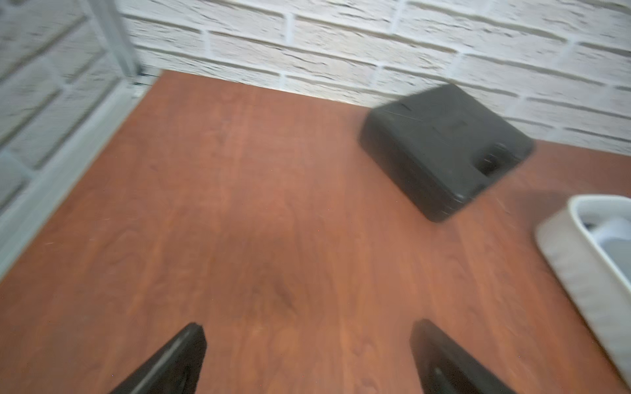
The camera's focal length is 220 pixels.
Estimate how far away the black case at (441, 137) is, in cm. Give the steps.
True size ≈ 17.9 cm
Edges: (405, 97), (486, 187)
Size in pixels = √((486 − 405)² + (187 − 97)²) = 121 px
Distance from the camera = focal length × true size ÷ size in pixels = 220 × 17.9 ÷ 121 = 32.5 cm
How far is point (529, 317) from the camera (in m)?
0.276
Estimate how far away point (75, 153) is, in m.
0.313
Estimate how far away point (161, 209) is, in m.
0.278
